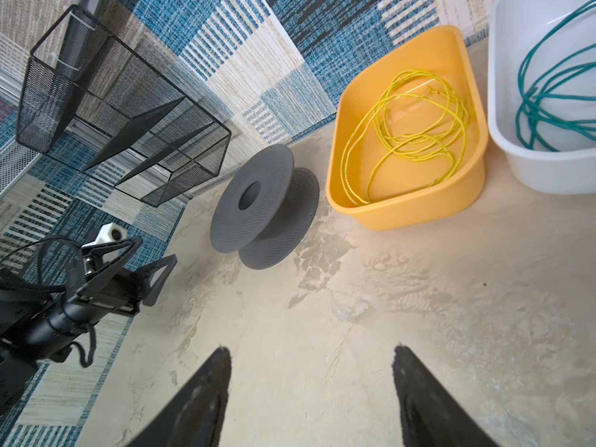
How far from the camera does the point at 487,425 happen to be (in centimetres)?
16.9

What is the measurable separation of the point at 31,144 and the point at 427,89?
793mm

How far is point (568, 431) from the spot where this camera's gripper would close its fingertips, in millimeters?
183

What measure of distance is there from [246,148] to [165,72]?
22.3cm

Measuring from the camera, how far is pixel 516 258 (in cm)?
20.0

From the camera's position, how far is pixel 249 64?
489 mm

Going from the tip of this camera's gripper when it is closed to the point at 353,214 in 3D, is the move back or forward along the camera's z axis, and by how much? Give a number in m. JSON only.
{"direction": "forward", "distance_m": 0.163}

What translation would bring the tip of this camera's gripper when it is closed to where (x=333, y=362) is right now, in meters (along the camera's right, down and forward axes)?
(0.033, 0.088, 0.171)

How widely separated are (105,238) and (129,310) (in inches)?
4.52

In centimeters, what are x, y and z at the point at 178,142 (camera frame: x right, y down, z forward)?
(-26.2, -16.8, 57.2)

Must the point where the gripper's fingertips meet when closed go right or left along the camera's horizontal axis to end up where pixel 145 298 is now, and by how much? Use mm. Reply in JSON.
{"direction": "left", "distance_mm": 243}

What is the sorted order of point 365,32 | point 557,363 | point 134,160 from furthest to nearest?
point 134,160 → point 365,32 → point 557,363

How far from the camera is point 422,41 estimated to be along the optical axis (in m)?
0.318

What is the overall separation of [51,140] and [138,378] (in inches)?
19.77

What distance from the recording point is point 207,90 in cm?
56.1

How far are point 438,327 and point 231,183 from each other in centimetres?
41.7

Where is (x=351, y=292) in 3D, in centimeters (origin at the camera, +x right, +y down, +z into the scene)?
(6.3, 7.5, 29.0)

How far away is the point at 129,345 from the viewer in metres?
0.633

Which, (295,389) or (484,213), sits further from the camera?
(295,389)

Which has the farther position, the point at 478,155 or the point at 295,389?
the point at 295,389

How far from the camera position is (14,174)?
60.0 centimetres

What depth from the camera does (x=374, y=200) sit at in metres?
0.325

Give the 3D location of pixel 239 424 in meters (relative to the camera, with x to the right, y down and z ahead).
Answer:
(-0.069, 0.227, 0.311)

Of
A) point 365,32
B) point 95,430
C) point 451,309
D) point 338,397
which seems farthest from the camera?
point 95,430

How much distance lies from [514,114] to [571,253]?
14.1 cm

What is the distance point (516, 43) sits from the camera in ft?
0.877
